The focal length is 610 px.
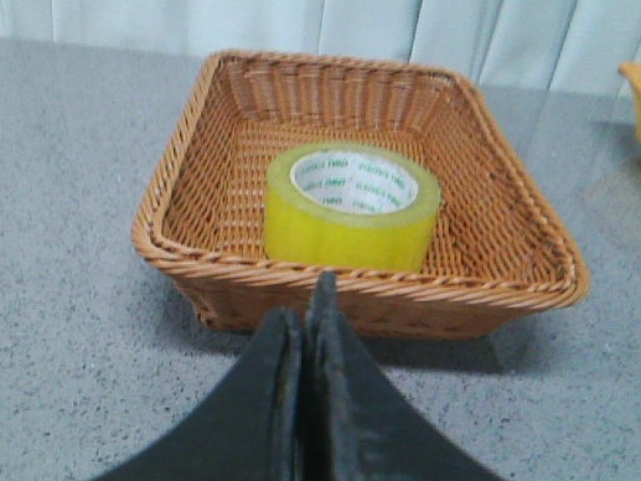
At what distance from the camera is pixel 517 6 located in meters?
0.727

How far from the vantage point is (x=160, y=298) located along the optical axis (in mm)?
367

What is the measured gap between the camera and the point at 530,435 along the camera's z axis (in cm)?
31.4

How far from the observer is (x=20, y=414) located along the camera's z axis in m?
0.289

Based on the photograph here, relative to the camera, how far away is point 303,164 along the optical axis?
1.300 feet

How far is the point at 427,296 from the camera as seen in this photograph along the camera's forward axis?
0.976 feet

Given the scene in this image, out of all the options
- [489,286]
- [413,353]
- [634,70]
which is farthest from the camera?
[634,70]

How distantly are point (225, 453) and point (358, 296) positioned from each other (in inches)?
9.24

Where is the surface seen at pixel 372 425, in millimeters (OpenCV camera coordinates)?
(6, 23, 76)

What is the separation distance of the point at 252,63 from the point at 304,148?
0.618 ft

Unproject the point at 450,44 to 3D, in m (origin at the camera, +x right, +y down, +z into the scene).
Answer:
(0.160, -0.242, 0.746)

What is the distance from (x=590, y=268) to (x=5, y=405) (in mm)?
381

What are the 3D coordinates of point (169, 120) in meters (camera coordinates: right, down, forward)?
(-0.145, -0.115, 0.578)

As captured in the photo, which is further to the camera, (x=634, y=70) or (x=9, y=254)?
(x=634, y=70)

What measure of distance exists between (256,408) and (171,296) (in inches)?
11.85

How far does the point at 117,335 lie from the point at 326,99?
32.5 cm

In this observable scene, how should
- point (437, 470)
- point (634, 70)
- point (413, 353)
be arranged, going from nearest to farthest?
point (437, 470) < point (413, 353) < point (634, 70)

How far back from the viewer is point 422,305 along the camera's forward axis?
1.011 feet

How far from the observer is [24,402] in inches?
11.60

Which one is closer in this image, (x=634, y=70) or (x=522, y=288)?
(x=522, y=288)

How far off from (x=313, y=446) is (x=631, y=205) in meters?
0.523

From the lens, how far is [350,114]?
1.908ft

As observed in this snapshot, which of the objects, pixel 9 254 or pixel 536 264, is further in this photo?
pixel 9 254
